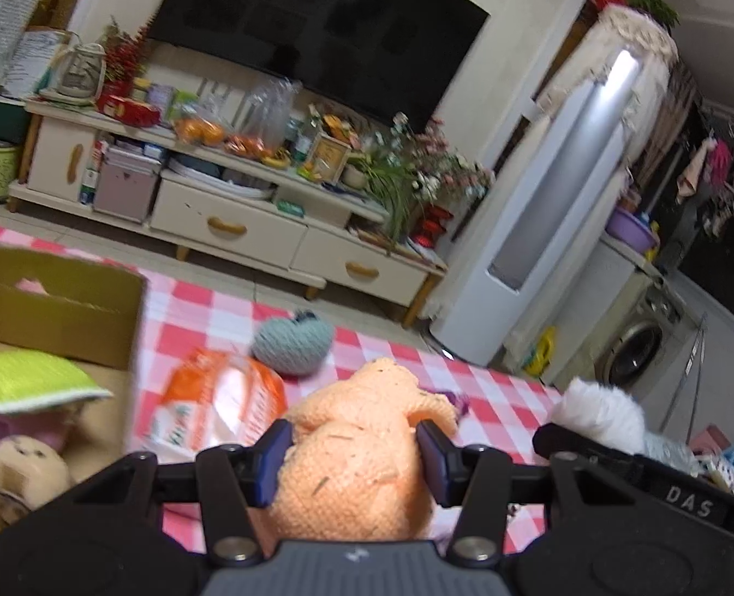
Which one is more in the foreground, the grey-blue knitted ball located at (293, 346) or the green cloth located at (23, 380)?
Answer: The green cloth
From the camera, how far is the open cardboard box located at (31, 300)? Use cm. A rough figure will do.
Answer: 24 cm
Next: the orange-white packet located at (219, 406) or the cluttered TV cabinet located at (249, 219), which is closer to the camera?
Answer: The orange-white packet
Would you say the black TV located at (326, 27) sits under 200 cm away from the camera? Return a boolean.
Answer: True
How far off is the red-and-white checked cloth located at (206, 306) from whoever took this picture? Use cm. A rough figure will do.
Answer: 46 cm
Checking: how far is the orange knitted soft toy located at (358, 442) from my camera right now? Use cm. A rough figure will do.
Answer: 12 cm
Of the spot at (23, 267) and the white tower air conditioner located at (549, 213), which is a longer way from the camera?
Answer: The white tower air conditioner located at (549, 213)
